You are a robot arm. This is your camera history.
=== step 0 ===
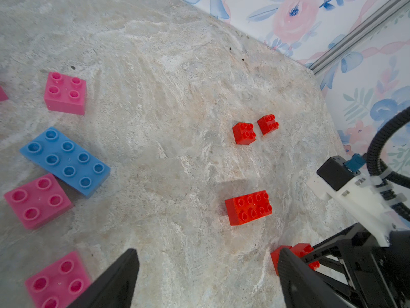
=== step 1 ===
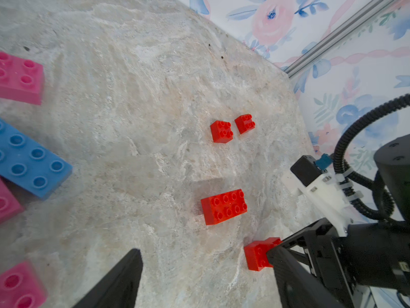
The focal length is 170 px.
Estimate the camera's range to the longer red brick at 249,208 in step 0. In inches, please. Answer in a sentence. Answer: The estimated depth of the longer red brick at 249,208 in step 0 from the camera is 8.8 inches.
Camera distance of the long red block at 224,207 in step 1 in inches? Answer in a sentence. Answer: Looking through the camera, the long red block at 224,207 in step 1 is about 8.8 inches away.
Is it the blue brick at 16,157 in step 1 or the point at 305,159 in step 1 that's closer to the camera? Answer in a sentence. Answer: Of the blue brick at 16,157 in step 1 and the point at 305,159 in step 1, the one in front from the camera's view is the blue brick at 16,157 in step 1.
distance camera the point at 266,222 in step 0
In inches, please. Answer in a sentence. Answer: The point at 266,222 in step 0 has a depth from the camera of 11.0 inches.
